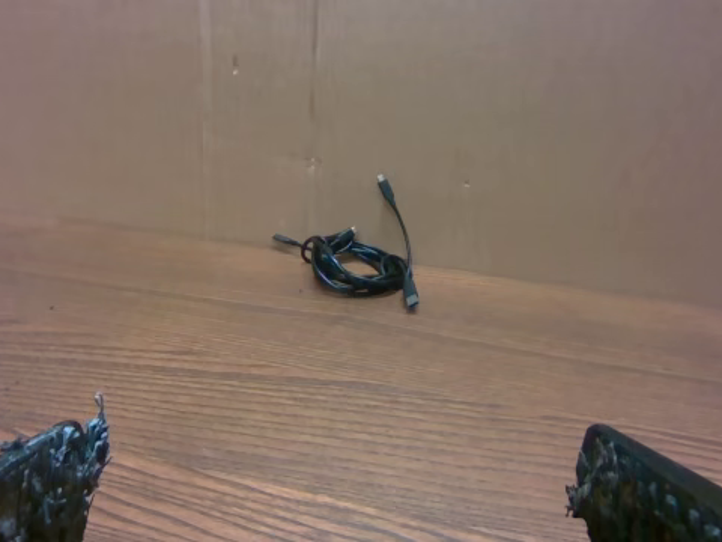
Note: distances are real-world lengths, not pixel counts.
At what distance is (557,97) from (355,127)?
0.731ft

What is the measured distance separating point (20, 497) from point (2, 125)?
0.778 meters

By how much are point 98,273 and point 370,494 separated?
421 millimetres

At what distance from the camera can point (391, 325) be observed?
49.5cm

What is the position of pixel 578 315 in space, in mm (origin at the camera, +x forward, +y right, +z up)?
(543, 238, -49)

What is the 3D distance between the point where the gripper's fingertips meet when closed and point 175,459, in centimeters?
27.2

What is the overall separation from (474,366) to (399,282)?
14.8 cm

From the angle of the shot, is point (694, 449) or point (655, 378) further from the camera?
point (655, 378)

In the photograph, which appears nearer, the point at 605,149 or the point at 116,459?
the point at 116,459

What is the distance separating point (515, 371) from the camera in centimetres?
44.0

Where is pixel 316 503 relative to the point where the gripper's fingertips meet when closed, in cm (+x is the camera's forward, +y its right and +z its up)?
(20.4, -2.4, -10.9)

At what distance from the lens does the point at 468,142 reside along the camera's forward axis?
22.10 inches

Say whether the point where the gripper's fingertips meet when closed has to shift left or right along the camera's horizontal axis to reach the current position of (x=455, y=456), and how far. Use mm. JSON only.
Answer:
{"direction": "right", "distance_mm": 69}

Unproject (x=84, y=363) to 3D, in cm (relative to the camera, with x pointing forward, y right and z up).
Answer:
(40.4, -23.5, -7.9)

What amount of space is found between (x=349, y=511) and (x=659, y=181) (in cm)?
48.2

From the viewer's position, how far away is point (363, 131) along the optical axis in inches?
22.72

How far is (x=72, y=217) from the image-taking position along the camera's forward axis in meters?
0.696

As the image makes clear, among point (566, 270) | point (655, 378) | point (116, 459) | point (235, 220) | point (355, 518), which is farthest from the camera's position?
point (235, 220)

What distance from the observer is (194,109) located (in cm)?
60.3

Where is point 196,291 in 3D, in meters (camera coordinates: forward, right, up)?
(0.533, -0.183, -0.022)

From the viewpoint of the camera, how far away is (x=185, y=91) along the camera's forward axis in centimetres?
59.5

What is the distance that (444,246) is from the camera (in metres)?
0.613

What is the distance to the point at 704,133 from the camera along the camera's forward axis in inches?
20.41

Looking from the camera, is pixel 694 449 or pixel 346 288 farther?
pixel 346 288

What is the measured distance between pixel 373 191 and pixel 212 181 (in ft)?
0.703

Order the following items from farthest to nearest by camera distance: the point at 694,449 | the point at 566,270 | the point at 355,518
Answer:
1. the point at 566,270
2. the point at 694,449
3. the point at 355,518

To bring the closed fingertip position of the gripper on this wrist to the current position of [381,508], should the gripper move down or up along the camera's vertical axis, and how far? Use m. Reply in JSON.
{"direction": "down", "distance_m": 0.111}
